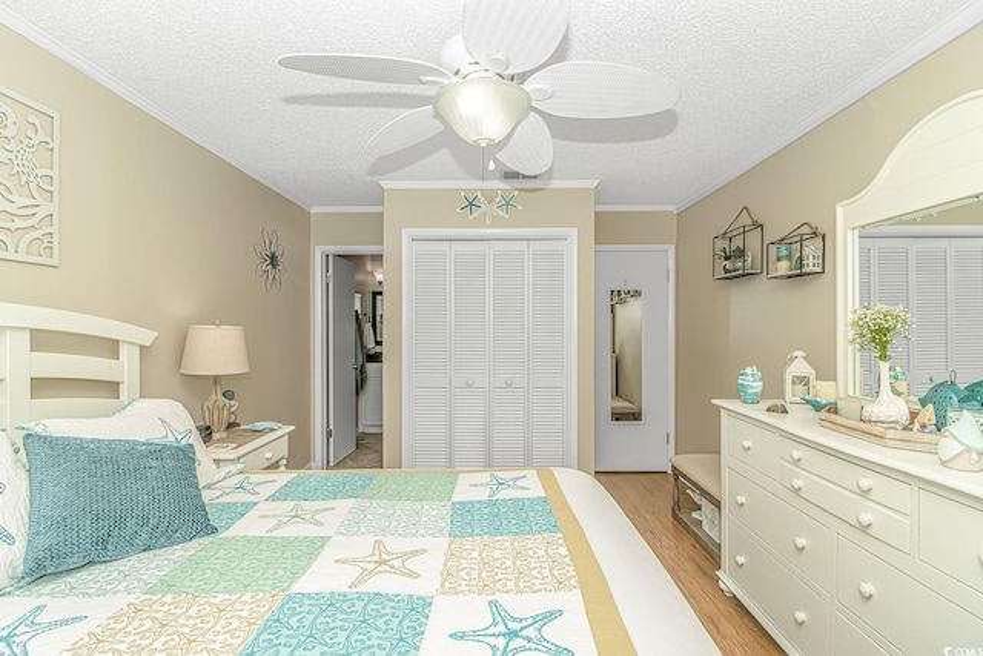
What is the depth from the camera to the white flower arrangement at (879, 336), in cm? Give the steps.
Opposite edges: (848, 326), (911, 326)
Physical span across the line of sight ~ 24.3 cm
Span in the image = 911 - 848 = 63 px
Focal length ~ 490 px
Distance = focal length * physical span / span in the image = 490 * 24.3 / 63 = 189.0 cm
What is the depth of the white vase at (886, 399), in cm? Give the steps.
Opposite edges: (885, 360), (885, 426)
Physical span across the line of sight ~ 23.8 cm
Span in the image = 426 - 360 = 66 px
Distance = focal length * physical span / span in the image = 490 * 23.8 / 66 = 176.7 cm
